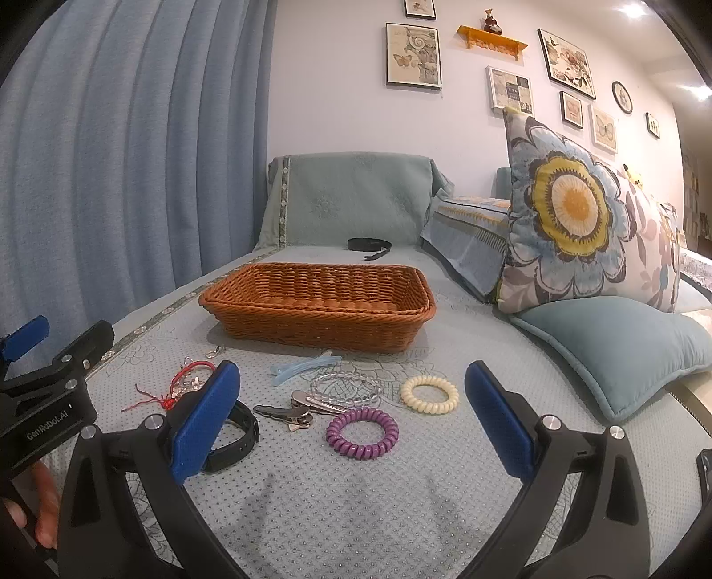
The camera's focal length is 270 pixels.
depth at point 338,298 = 44.6 cm.
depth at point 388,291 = 44.2 cm.
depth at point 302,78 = 116.2 cm.
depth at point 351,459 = 17.2 cm.
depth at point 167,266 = 65.6 cm.
